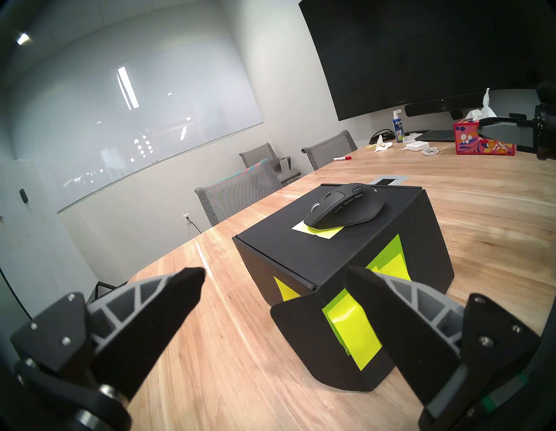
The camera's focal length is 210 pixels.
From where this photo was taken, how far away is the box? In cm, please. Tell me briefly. Looks like 23.4 centimetres.
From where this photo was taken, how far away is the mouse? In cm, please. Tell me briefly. Looks like 26.8 centimetres.
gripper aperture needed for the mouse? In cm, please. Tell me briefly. Somewhere near 5.4 centimetres.
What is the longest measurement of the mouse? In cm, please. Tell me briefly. 9.2 centimetres.
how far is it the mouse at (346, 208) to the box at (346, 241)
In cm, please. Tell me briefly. Roughly 5.2 centimetres in a straight line.
